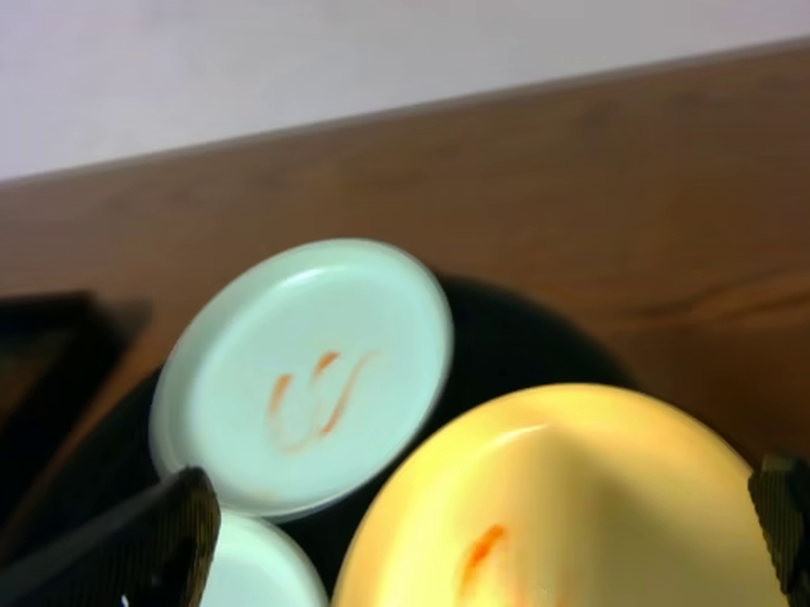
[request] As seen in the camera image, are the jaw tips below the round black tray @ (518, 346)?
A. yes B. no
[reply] A.
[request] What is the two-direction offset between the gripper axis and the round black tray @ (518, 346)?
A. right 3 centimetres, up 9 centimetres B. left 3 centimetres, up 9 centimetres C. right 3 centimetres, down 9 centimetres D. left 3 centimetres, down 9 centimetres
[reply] C.
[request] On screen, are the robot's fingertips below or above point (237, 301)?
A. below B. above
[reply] A.
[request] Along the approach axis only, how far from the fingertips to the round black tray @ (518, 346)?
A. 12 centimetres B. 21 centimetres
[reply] B.
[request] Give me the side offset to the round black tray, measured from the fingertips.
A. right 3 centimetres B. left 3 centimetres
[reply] A.
